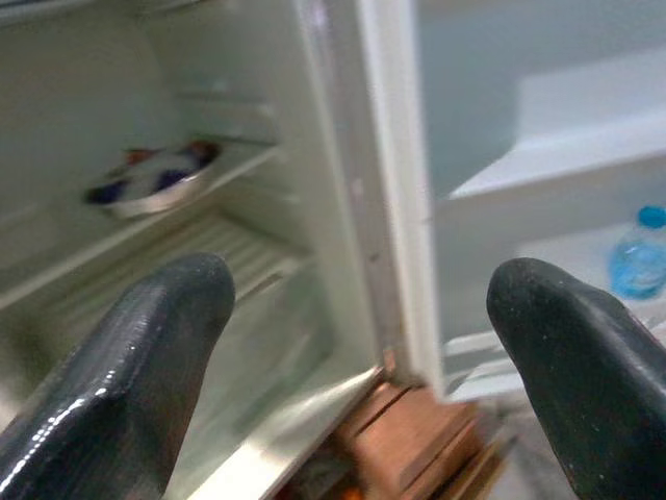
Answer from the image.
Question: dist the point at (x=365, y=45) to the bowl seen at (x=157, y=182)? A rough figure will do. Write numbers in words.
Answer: Twenty-five centimetres.

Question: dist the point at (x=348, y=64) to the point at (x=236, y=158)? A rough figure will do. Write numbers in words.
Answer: Twenty centimetres.

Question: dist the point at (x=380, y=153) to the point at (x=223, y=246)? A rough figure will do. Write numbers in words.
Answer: Thirty-three centimetres.

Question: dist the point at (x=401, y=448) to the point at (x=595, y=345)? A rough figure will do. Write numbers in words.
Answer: Seventy-one centimetres.

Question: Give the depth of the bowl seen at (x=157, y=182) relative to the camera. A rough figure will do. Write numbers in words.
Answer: Forty-four centimetres.

